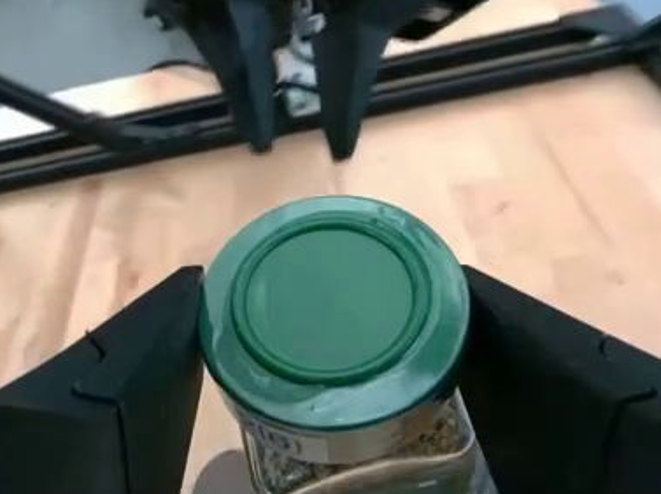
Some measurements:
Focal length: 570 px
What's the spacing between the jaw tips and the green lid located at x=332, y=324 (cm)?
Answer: 2.0
